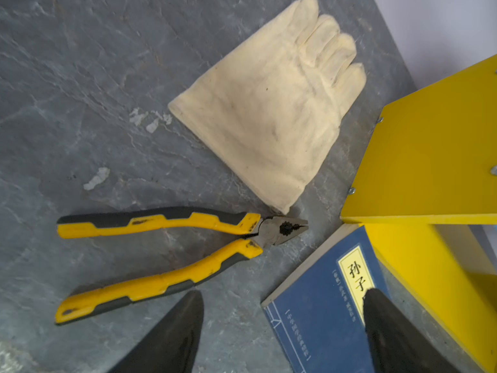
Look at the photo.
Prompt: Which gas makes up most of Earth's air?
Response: Nitrogen

Prompt: Verify: width of the cream glove located at (268, 112) > 6cm?
Response: yes

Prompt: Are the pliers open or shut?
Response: The handles of the pliers are spread apart, so they are open.

Prompt: How far does the cream glove located at (268, 112) lie from the point of view of this shot?
Response: 21.5cm

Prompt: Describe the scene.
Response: A pair of yellow and black pliers lies on a dark grey, marbled surface below a cream work glove. A blue book with Chinese writing is at the lower right, partly under a bright yellow object. Two dark gripper fingers show at the bottom edge.

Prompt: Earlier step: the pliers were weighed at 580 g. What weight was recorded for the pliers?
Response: 580 g

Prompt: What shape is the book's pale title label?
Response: The label is a narrow rectangle.

